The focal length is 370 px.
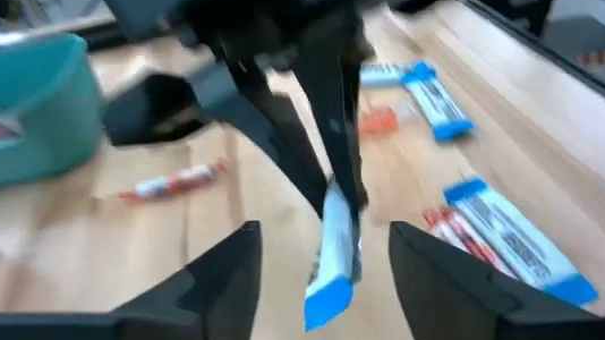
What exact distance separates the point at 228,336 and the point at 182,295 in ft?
0.049

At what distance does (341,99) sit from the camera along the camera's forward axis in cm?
15.5

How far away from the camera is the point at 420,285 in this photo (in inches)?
3.35

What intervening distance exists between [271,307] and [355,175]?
10.8 cm

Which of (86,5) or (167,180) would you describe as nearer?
(167,180)

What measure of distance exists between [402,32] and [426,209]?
278 mm

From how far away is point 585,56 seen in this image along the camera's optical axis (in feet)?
6.022

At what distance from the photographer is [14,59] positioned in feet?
1.253

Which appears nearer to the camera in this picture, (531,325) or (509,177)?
(531,325)

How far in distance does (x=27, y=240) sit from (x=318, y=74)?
0.283 m

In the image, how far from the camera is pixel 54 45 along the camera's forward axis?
14.88 inches

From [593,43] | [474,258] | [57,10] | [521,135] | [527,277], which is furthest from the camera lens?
[57,10]

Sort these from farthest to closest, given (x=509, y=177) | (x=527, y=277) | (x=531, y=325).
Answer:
(x=509, y=177), (x=527, y=277), (x=531, y=325)

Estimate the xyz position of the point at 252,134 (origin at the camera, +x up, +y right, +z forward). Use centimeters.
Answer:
(1.6, -2.3, 16.8)

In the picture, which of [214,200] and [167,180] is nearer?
[214,200]

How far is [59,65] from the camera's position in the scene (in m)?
0.389

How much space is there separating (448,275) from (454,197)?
7.66 inches

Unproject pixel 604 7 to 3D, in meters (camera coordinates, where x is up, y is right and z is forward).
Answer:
(0.943, 1.750, 2.159)

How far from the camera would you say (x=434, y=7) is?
6.98 inches

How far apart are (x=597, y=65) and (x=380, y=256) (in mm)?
2122

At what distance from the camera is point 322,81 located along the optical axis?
0.153 meters

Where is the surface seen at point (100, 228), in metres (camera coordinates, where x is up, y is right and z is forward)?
(-0.047, -0.161, 0.287)

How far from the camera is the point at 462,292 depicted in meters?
0.068
